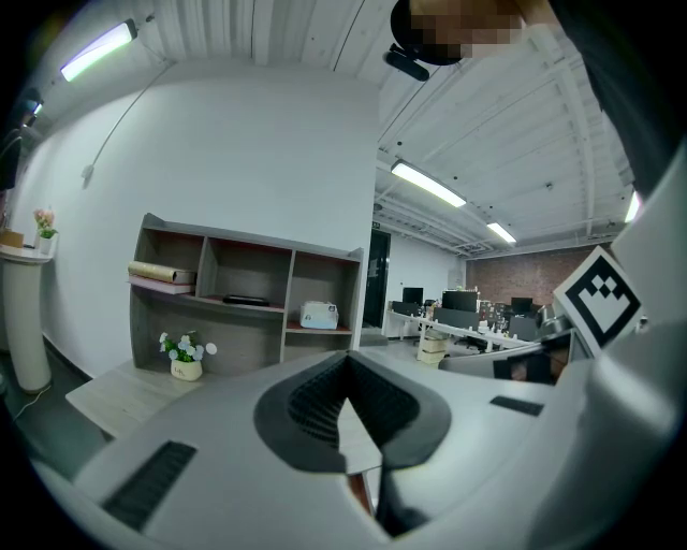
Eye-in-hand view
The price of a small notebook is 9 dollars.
What's farther from the viewpoint: the point at (330, 270) or the point at (394, 240)?
the point at (394, 240)
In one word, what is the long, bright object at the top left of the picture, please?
Light
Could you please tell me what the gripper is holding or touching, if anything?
There is a flat, pale object visible between the gripper's jaws, but it isn't clear whether they are gripping it.
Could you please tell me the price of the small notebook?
The small notebook's price is 9 dollars.
Give me the range from the camera to the spot seen at (321, 315).
57.4 cm
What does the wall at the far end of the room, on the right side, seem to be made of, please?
Reddish-brown brick
How far away from the viewer does the point at (262, 132) sit?
58.1 cm
